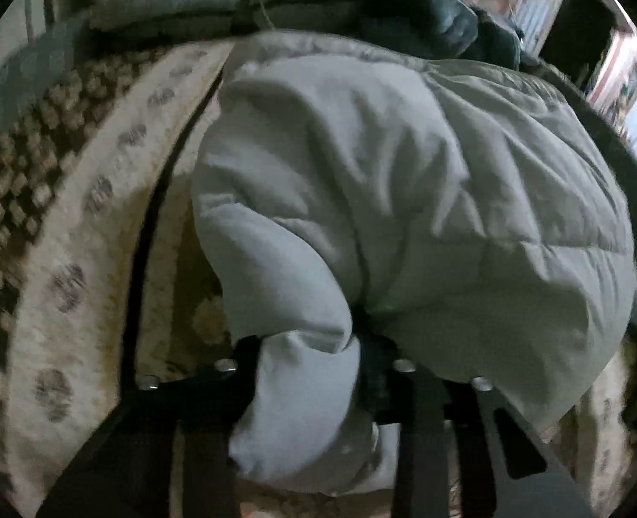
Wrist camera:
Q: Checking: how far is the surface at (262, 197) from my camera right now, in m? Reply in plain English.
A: Seen from the camera, the surface at (262, 197) lies at a depth of 0.098 metres.
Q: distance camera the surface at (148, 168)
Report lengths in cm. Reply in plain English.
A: Seen from the camera, the surface at (148, 168) lies at a depth of 23.4 centimetres.
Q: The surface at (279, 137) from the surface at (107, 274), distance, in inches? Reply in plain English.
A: The distance of the surface at (279, 137) from the surface at (107, 274) is about 7.7 inches.
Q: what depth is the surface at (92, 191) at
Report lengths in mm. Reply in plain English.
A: From the lens, the surface at (92, 191) is about 211 millimetres away.
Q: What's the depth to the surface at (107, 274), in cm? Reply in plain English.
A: The surface at (107, 274) appears at a camera distance of 17.5 centimetres.
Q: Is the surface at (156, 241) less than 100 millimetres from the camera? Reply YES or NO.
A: NO.
